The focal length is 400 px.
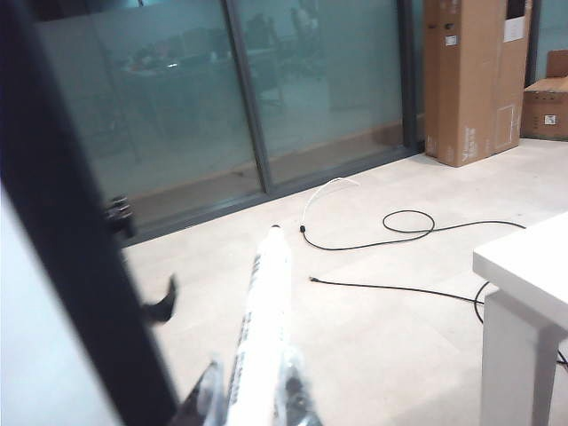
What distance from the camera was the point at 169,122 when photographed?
208.5 cm

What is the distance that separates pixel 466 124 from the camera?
2.416m

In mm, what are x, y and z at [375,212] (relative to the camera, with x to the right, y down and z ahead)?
(462, 4, 2146)

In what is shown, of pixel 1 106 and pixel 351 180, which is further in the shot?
pixel 351 180

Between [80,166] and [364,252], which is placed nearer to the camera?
[80,166]

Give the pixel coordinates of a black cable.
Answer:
(400,240)

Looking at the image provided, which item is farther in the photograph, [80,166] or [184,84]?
[184,84]

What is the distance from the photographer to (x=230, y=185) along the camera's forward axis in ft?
7.640

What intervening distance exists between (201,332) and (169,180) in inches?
38.37

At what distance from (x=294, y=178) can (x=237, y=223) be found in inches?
18.19

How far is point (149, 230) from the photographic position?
7.208 ft

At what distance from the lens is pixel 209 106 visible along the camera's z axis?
214.9cm

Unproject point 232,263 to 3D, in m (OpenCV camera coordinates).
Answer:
(-0.265, 0.242, 1.899)

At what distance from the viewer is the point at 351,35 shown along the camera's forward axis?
234.9 cm

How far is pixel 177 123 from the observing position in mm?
2106

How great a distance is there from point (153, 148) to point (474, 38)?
1839mm

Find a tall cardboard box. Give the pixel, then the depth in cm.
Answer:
(471, 80), 232.1 cm

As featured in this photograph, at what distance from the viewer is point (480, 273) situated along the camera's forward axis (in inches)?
14.92

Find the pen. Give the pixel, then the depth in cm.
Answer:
[264,310], 12.8 cm

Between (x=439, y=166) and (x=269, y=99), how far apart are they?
46.91 inches
